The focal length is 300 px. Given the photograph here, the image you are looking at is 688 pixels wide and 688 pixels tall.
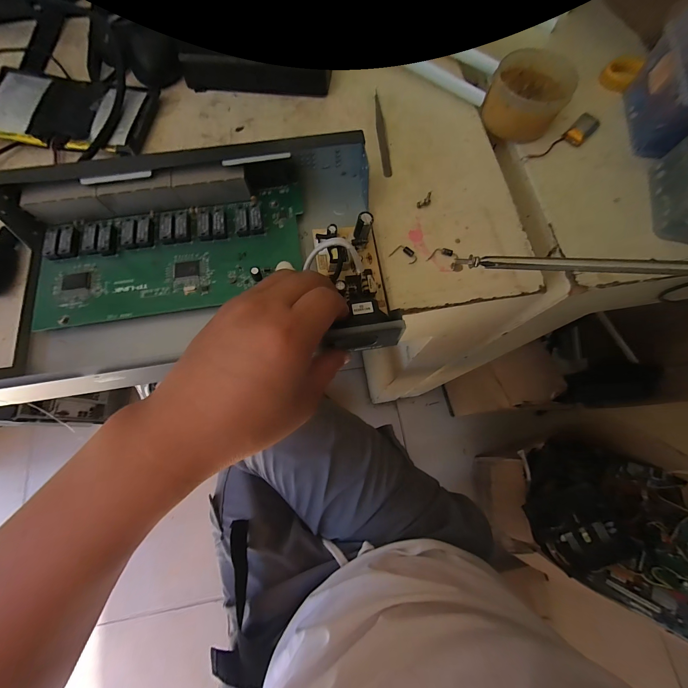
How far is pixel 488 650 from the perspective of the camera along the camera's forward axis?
21.4 centimetres

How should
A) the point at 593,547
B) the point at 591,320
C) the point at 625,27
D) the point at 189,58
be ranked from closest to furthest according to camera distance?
the point at 189,58, the point at 625,27, the point at 593,547, the point at 591,320

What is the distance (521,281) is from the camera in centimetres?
25.6

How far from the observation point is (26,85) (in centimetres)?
28.3

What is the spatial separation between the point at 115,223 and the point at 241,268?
11.6 centimetres

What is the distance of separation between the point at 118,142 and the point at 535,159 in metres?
0.40

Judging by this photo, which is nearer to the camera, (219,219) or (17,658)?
(17,658)

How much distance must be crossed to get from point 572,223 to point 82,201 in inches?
16.59

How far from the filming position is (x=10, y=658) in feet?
0.43

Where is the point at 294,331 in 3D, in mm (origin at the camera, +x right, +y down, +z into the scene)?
(-24, -6, 146)

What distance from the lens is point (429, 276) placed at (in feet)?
0.84

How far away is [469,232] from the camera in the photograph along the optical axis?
269mm

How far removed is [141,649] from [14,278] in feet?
3.29

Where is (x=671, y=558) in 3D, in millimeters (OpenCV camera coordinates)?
(650, 426, 597)

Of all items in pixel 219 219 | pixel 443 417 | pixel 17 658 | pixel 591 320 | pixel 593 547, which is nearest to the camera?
pixel 17 658

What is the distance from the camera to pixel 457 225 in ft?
0.89

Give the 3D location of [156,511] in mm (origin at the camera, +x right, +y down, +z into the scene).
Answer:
(-87, 78, 139)

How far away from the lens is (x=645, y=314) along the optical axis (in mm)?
650

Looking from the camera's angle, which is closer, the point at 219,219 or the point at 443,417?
the point at 219,219

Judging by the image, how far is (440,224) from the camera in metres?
0.27

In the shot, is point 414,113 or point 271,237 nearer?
point 271,237

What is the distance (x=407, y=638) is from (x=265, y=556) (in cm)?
20.0

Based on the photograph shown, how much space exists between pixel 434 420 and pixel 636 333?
553 mm
